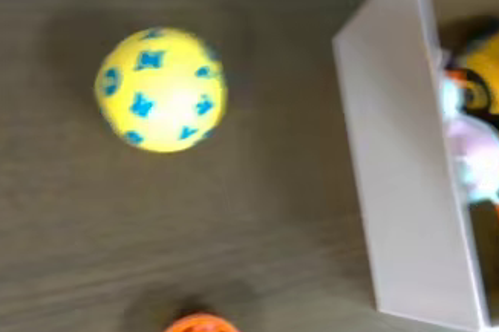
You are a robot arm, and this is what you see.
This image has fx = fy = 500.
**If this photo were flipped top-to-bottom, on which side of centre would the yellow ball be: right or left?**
left

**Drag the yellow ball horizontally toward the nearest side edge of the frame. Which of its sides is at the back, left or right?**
right

